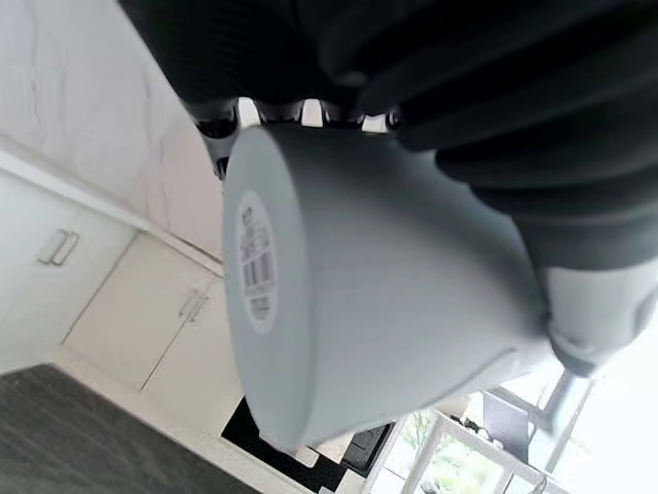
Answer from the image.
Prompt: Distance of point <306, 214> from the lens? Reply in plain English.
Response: Its depth is about 7cm.

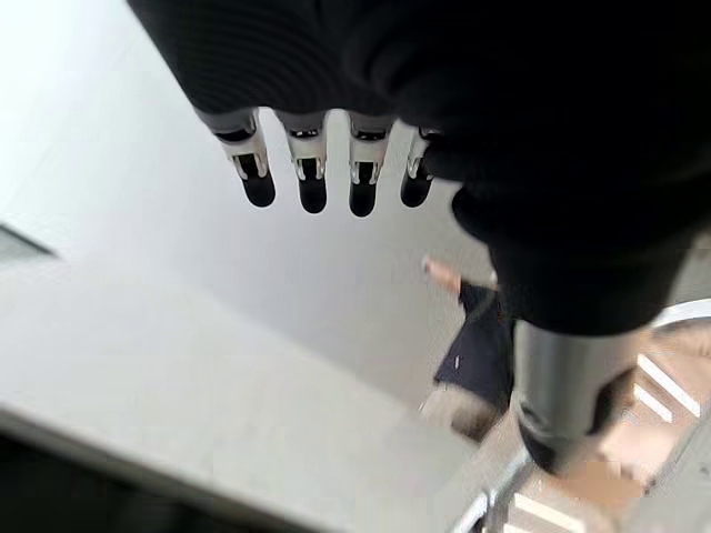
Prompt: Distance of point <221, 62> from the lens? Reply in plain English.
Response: Its depth is about 6cm.

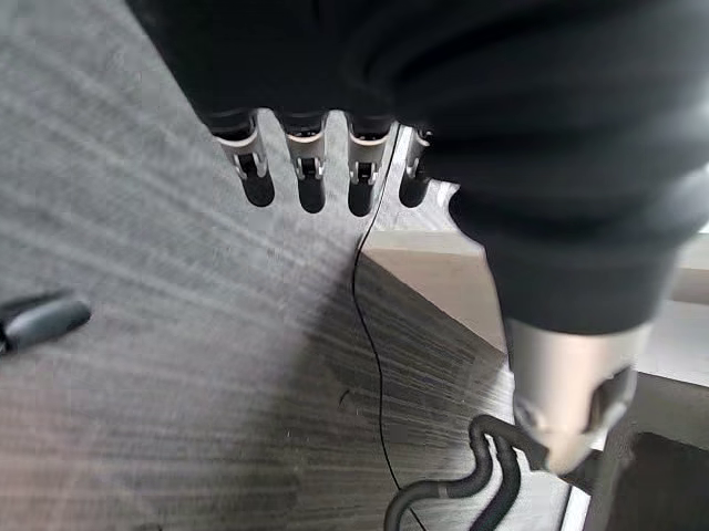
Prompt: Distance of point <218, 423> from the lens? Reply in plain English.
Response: Its depth is about 71cm.

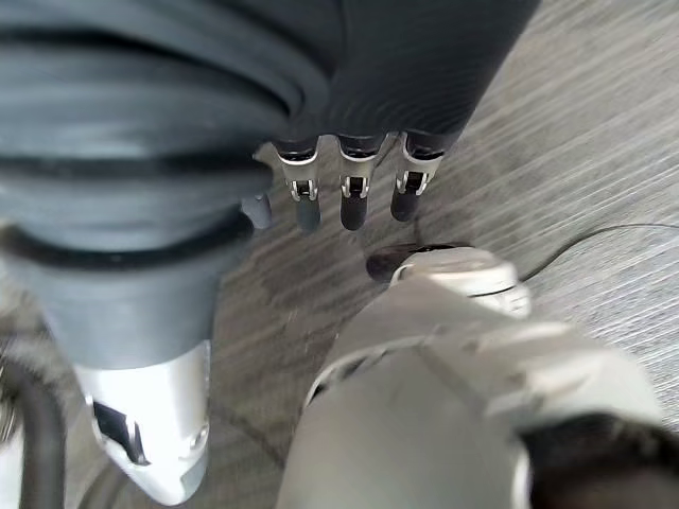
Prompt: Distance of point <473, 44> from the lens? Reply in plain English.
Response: Its depth is about 7cm.

